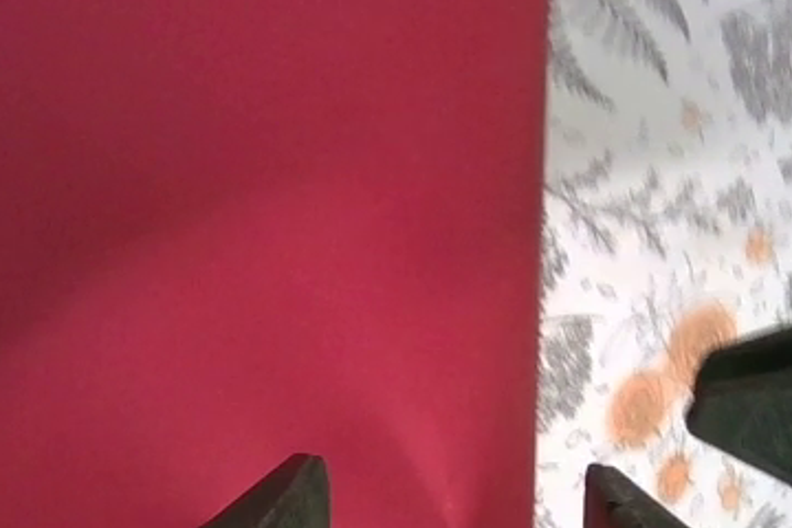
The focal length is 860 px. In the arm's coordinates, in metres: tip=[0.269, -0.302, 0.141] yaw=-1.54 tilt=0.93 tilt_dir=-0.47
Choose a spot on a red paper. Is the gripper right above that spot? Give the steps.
Red paper: at (150, 137)
Spot straight below the gripper: (259, 410)
Gap right in the image ≈ -0.027 m
Gap up in the image ≈ 0.071 m
Image right, in the arm's axes = (cos(yaw), sin(yaw)) = (cos(-1.54), sin(-1.54)) = (0.031, -1.000)
Image up, in the arm's axes = (-sin(yaw), cos(yaw)) = (1.000, 0.031)
Move = gap right × image right + gap up × image up = -0.027 × (0.031, -1.000) + 0.071 × (1.000, 0.031) = (0.070, 0.029) m
Goal = tip + move = (0.269, -0.302) + (0.070, 0.029) = (0.339, -0.273) m
Length of the move = √(0.070² + 0.029²) = 0.076 m
Lined up (within 0.02 m)? 0.076 ≥ 0.02, so no
